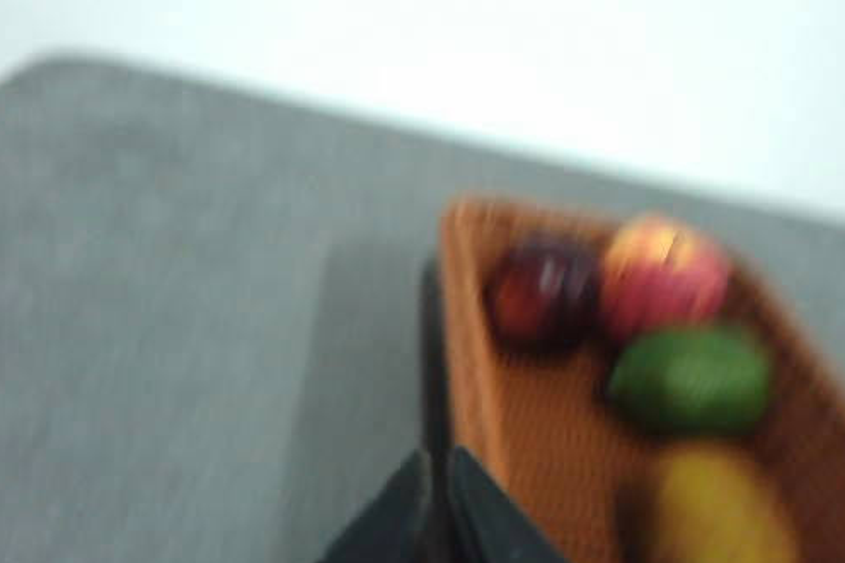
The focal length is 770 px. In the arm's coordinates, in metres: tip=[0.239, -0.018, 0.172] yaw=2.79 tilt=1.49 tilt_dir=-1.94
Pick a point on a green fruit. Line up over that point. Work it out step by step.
Green fruit: at (687, 377)
Where the gripper would land: below the image
Gap right in the image ≈ 0.136 m
Gap up in the image ≈ 0.211 m
Image right, in the arm's axes = (cos(yaw), sin(yaw)) = (cos(2.79), sin(2.79)) = (-0.939, 0.344)
Image up, in the arm's axes = (-sin(yaw), cos(yaw)) = (-0.344, -0.939)
Move = gap right × image right + gap up × image up = 0.136 × (-0.939, 0.344) + 0.211 × (-0.344, -0.939) = (-0.200, -0.151) m
New position = tip + move = (0.239, -0.018) + (-0.200, -0.151) = (0.039, -0.169) m
Length of the move = √((-0.200)² + (-0.151)²) = 0.251 m
Lined up before moving (within 0.02 m)? 0.251 ≥ 0.02, so no
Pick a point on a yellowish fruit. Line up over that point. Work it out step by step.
Yellowish fruit: at (718, 531)
Where the gripper would land: below the image
Gap right in the image ≈ 0.121 m
Gap up in the image ≈ 0.115 m
Image right, in the arm's axes = (cos(yaw), sin(yaw)) = (cos(2.79), sin(2.79)) = (-0.939, 0.344)
Image up, in the arm's axes = (-sin(yaw), cos(yaw)) = (-0.344, -0.939)
Move = gap right × image right + gap up × image up = 0.121 × (-0.939, 0.344) + 0.115 × (-0.344, -0.939) = (-0.153, -0.066) m
New position = tip + move = (0.239, -0.018) + (-0.153, -0.066) = (0.086, -0.084) m
Length of the move = √((-0.153)² + (-0.066)²) = 0.167 m
Lined up before moving (within 0.02 m)? 0.167 ≥ 0.02, so no
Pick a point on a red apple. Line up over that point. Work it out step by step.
Red apple: at (666, 277)
Where the gripper would land: below the image
Gap right in the image ≈ 0.133 m
Gap up in the image ≈ 0.269 m
Image right, in the arm's axes = (cos(yaw), sin(yaw)) = (cos(2.79), sin(2.79)) = (-0.939, 0.344)
Image up, in the arm's axes = (-sin(yaw), cos(yaw)) = (-0.344, -0.939)
Move = gap right × image right + gap up × image up = 0.133 × (-0.939, 0.344) + 0.269 × (-0.344, -0.939) = (-0.217, -0.207) m
New position = tip + move = (0.239, -0.018) + (-0.217, -0.207) = (0.022, -0.225) m
Length of the move = √((-0.217)² + (-0.207)²) = 0.300 m
Lined up before moving (within 0.02 m)? 0.300 ≥ 0.02, so no
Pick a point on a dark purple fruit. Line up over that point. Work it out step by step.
Dark purple fruit: at (546, 294)
Where the gripper would land: below the image
Gap right in the image ≈ 0.071 m
Gap up in the image ≈ 0.256 m
Image right, in the arm's axes = (cos(yaw), sin(yaw)) = (cos(2.79), sin(2.79)) = (-0.939, 0.344)
Image up, in the arm's axes = (-sin(yaw), cos(yaw)) = (-0.344, -0.939)
Move = gap right × image right + gap up × image up = 0.071 × (-0.939, 0.344) + 0.256 × (-0.344, -0.939) = (-0.155, -0.216) m
New position = tip + move = (0.239, -0.018) + (-0.155, -0.216) = (0.084, -0.234) m
Length of the move = √((-0.155)² + (-0.216)²) = 0.266 m
Lined up before moving (within 0.02 m)? 0.266 ≥ 0.02, so no
